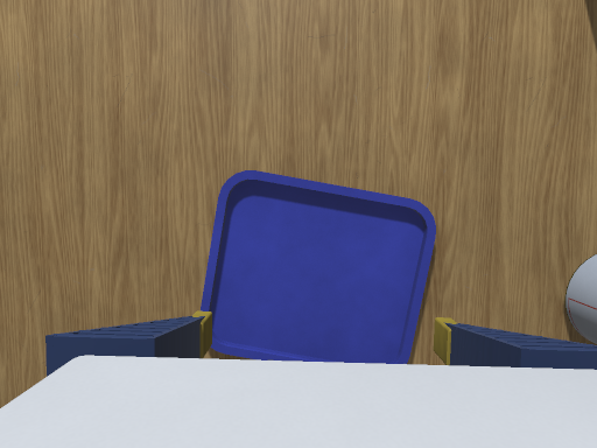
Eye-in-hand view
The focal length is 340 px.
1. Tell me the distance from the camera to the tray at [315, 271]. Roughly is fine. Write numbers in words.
two hundred sixty millimetres
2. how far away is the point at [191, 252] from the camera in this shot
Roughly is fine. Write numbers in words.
two hundred sixty-three millimetres
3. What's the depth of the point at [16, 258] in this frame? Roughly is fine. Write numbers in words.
two hundred sixty-four millimetres
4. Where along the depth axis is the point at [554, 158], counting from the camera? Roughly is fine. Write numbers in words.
two hundred fifty-three millimetres
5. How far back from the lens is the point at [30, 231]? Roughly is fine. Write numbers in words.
two hundred sixty-three millimetres
